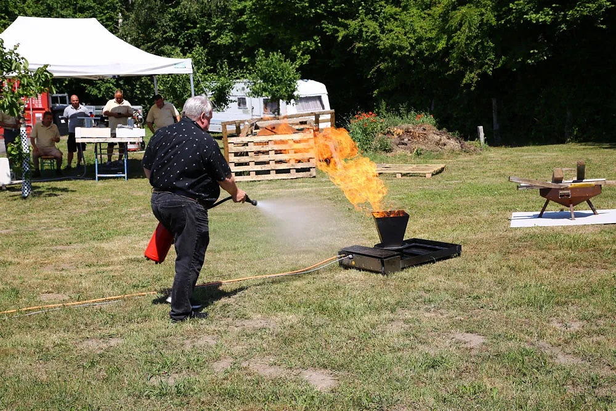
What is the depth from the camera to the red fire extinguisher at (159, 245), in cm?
584.4
